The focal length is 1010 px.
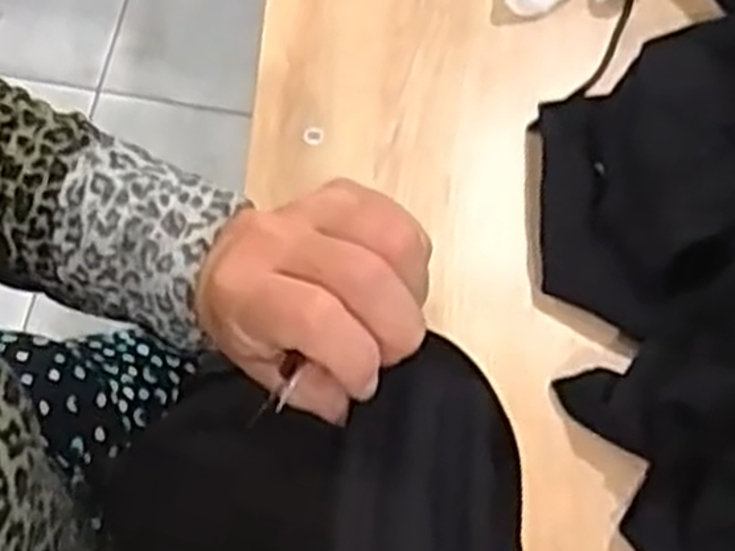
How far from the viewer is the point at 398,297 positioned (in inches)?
12.41

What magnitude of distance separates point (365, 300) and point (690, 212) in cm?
30.7

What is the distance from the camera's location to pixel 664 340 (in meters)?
0.55

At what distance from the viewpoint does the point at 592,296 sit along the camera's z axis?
0.58 meters

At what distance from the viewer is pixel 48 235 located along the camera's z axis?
0.40 meters

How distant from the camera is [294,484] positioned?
51.5cm

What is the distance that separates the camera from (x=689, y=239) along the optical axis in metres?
0.56

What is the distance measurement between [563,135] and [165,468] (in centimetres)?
30.3

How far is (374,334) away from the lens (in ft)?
1.04

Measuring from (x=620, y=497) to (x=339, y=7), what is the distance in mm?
349

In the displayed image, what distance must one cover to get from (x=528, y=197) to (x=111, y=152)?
288mm

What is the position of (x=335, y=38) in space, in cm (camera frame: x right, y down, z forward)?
(-2.3, -15.3, 65.5)

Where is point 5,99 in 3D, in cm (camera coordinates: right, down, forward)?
(-15.2, -7.4, 40.9)

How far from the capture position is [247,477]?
522 millimetres

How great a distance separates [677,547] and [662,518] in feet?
0.05

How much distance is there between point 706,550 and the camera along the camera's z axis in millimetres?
511

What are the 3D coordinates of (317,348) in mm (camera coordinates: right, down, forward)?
(-16, 22, 305)
